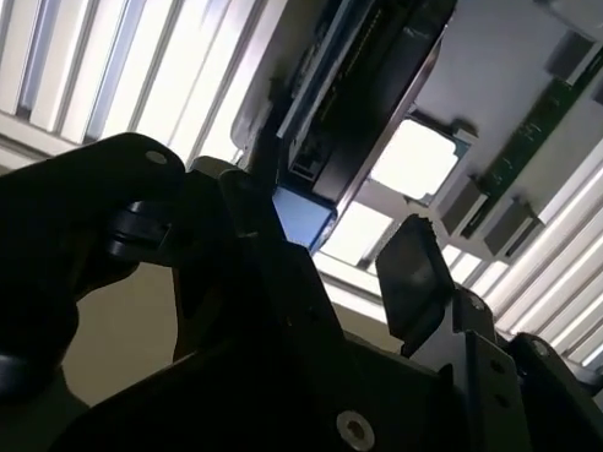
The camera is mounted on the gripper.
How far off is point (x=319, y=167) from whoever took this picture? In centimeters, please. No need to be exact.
14 centimeters
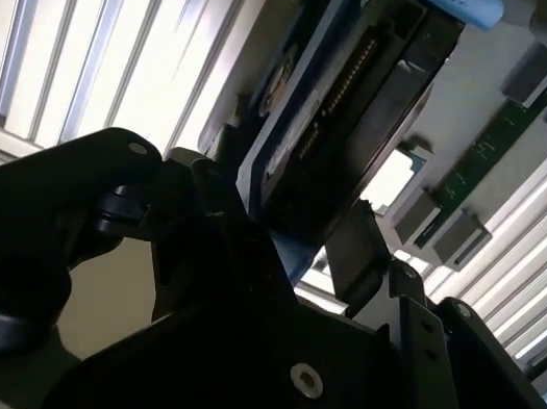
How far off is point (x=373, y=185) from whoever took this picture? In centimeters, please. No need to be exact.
26 centimeters
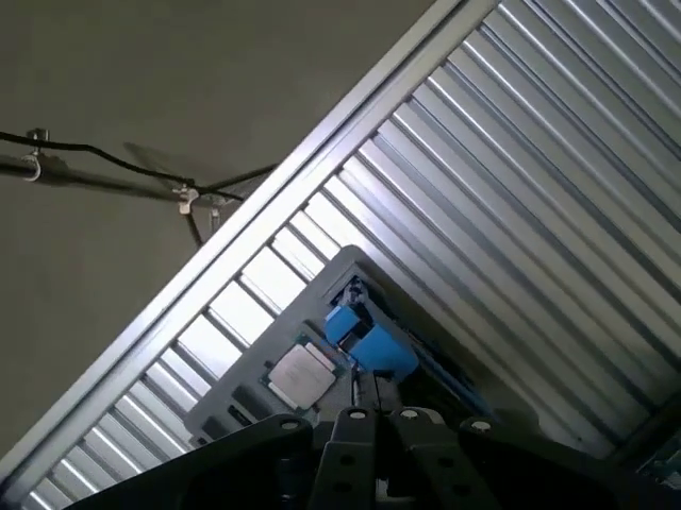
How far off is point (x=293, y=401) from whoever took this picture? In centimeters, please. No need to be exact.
33 centimeters
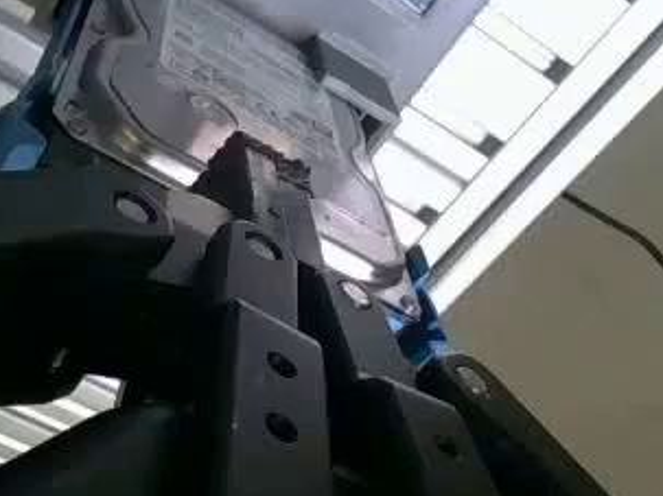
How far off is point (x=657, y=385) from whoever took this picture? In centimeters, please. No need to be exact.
163 centimeters
